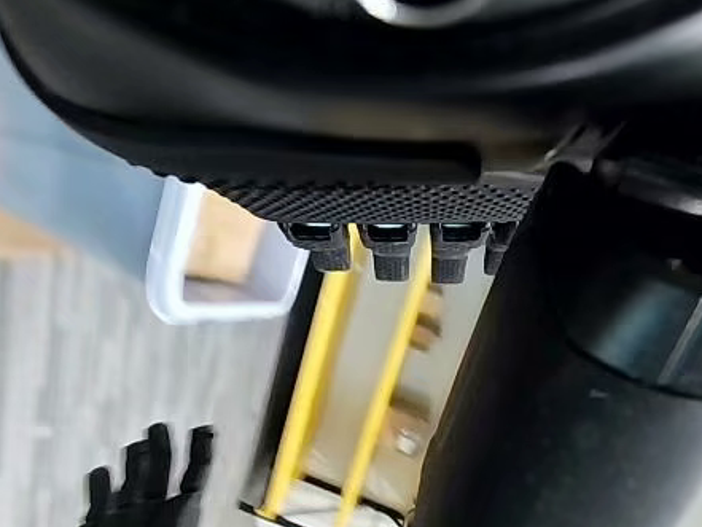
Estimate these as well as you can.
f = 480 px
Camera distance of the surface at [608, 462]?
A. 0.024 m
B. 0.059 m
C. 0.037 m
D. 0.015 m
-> B
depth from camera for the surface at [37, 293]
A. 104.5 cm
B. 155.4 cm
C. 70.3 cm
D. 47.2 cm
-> A
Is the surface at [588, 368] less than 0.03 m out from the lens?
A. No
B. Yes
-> A
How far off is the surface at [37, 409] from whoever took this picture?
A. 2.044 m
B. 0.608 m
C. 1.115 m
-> C
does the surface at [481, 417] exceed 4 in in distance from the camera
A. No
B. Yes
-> A
